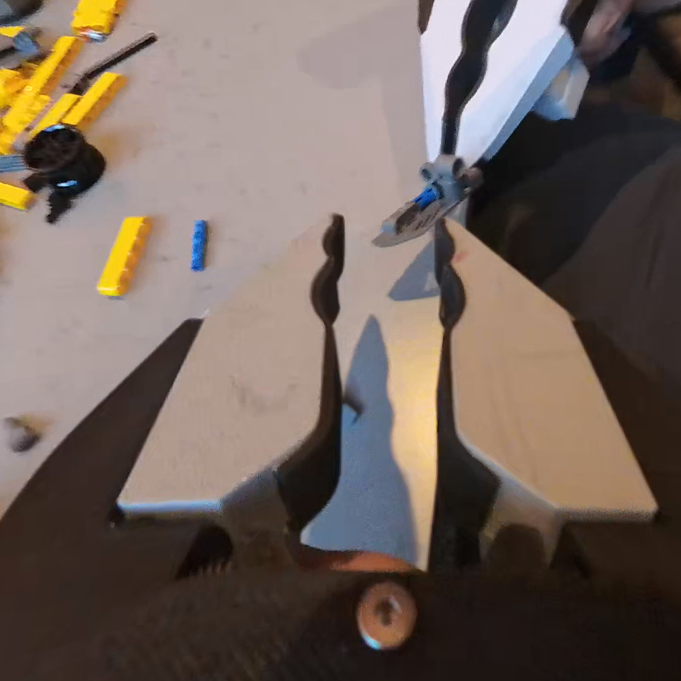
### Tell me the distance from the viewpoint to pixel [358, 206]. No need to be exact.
0.22 metres

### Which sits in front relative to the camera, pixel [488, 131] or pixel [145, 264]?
pixel [488, 131]

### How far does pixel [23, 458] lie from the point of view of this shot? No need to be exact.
0.22 metres

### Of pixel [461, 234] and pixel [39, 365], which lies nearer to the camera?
pixel [461, 234]

